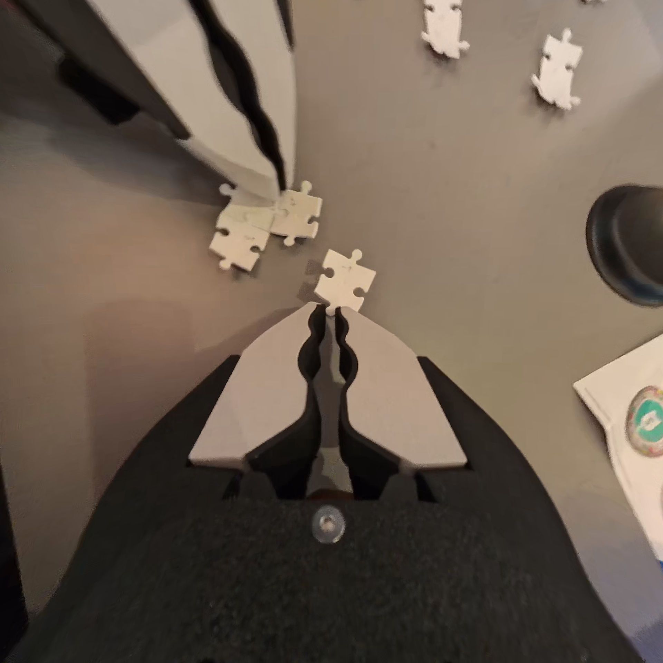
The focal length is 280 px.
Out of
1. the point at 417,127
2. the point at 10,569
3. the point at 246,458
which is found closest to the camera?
the point at 246,458

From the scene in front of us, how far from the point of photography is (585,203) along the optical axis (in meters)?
0.200

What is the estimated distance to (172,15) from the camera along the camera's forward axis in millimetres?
90

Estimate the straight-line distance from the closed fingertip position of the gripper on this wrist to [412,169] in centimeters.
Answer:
11.9

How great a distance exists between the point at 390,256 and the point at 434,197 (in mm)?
53

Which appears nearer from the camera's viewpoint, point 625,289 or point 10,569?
point 10,569

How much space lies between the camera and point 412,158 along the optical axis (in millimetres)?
186

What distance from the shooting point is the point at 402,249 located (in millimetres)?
177

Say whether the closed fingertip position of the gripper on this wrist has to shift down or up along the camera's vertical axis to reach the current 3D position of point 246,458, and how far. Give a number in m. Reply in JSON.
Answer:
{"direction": "down", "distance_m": 0.039}

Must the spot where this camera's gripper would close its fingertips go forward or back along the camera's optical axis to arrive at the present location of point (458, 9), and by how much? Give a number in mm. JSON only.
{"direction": "forward", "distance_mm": 61}

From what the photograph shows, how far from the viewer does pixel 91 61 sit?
0.274ft

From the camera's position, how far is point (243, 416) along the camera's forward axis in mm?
73

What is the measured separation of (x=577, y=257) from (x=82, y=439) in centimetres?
31.8

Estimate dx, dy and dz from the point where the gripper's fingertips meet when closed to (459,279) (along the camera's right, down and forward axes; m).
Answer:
(0.083, -0.023, 0.036)

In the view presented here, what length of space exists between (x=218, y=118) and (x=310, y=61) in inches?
4.75

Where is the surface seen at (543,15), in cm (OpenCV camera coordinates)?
(16.5, -24.6, 21.7)

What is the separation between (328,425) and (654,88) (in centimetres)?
36.6

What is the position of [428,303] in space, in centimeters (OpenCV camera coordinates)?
(6.1, -1.8, 17.4)

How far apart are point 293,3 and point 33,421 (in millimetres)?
296

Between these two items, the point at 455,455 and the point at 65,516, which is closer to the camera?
the point at 455,455

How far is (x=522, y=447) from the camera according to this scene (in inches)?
6.72

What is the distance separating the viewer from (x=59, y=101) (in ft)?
0.518

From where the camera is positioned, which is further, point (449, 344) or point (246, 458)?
point (449, 344)

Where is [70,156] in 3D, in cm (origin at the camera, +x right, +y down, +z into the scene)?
(-14.5, -9.8, 15.5)

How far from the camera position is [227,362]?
9.0cm

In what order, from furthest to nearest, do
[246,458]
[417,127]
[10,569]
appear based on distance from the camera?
[417,127] > [10,569] > [246,458]

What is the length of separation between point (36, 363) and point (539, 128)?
1.143 feet
